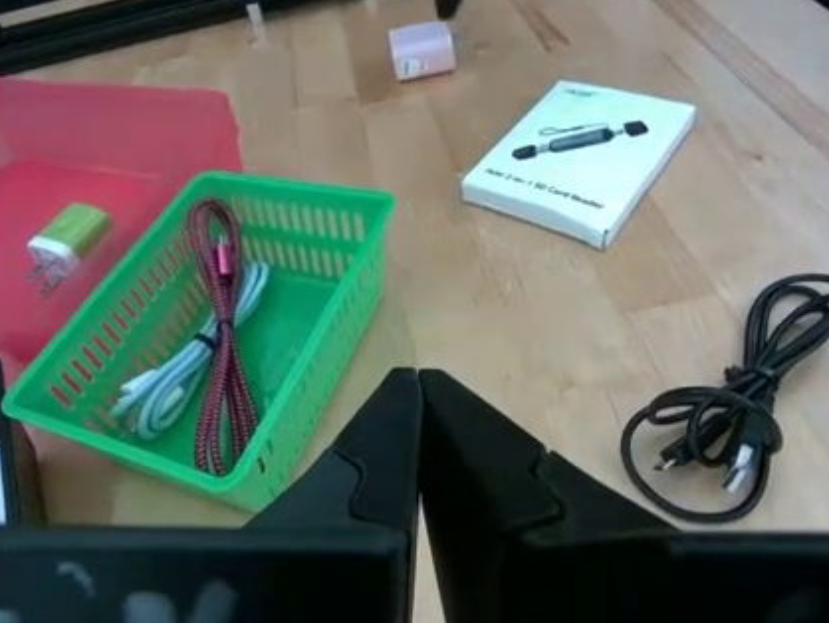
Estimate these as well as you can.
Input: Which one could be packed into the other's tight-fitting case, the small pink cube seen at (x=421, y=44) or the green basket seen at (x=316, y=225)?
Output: the small pink cube
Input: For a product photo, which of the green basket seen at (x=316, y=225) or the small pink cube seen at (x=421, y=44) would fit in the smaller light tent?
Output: the small pink cube
